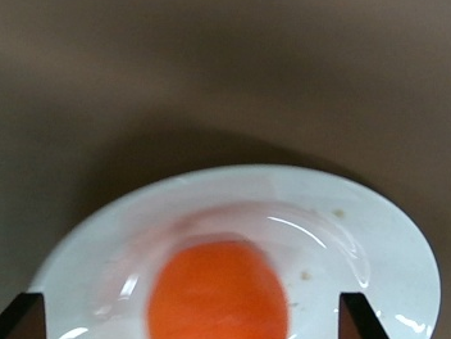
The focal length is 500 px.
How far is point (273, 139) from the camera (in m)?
0.26
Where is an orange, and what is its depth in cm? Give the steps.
Pixel: (218, 316)
Edge pixels: (147, 317), (288, 317)
Apparent span = 288 − 147 = 141 px
Real span ≈ 7.4 cm
Depth = focal length × real span ÷ apparent span = 500 × 7.4 ÷ 141 = 26.2 cm
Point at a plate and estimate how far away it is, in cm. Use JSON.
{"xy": [387, 251], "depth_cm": 27.4}
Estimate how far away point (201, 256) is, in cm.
25.7
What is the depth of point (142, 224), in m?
0.24
